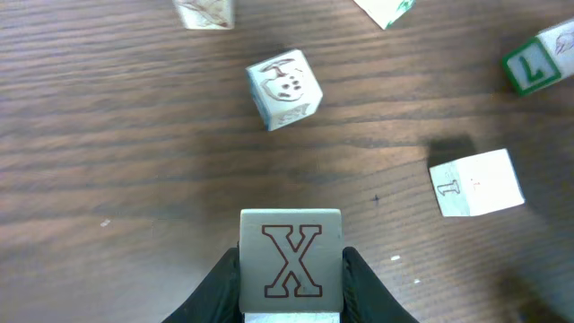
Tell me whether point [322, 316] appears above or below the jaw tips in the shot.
below
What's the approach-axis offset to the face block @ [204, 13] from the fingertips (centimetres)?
13.2
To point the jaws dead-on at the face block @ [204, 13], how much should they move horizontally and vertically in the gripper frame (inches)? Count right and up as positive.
[-2.1, 3.0]
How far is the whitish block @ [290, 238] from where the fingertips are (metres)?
0.017
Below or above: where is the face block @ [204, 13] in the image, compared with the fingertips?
above
